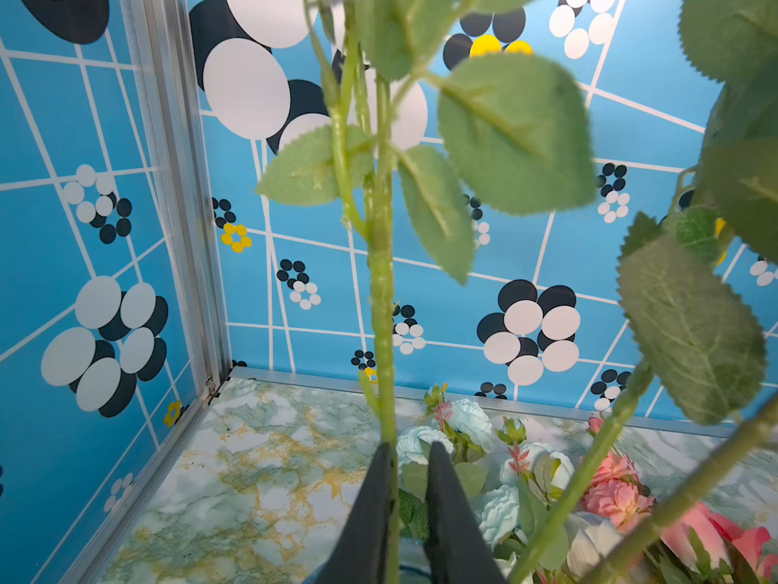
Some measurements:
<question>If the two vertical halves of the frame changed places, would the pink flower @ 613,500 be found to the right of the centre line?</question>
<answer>no</answer>
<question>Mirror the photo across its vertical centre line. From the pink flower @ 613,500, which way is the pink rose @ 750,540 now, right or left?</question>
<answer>left</answer>
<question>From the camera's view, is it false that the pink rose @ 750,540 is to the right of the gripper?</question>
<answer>no</answer>
